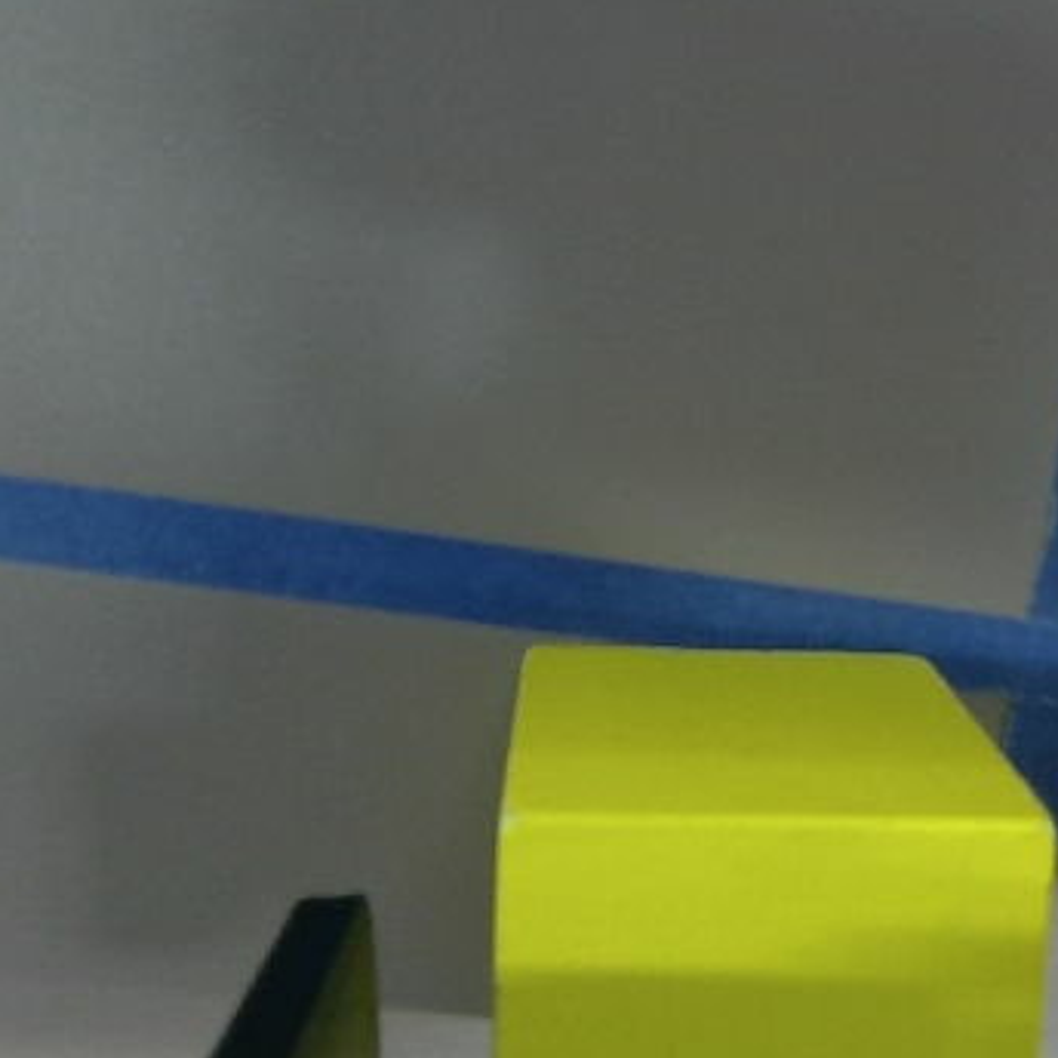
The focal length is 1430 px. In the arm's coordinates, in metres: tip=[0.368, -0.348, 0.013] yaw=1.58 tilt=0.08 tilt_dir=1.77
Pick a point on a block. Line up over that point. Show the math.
Block: pixel (770, 893)
Going straight down, the gripper lands at: (798, 919)
Error right in the picture ~ -0.007 m
Error up in the picture ~ 0.020 m
Picture right, in the arm's axes = (cos(yaw), sin(yaw)) = (cos(1.58), sin(1.58)) = (-0.009, 1.000)
Picture up, in the arm's axes = (-sin(yaw), cos(yaw)) = (-1.000, -0.009)
Move = error right * picture right + error up * picture up = -0.007 * (-0.009, 1.000) + 0.020 * (-1.000, -0.009) = (-0.020, -0.007) m
New position = tip + move = (0.368, -0.348) + (-0.020, -0.007) = (0.348, -0.355) m
Distance to move = sqrt((-0.020)**2 + (-0.007)**2) = 0.021 m
Already lined up (within 0.02 m)? 0.021 >= 0.02, so no
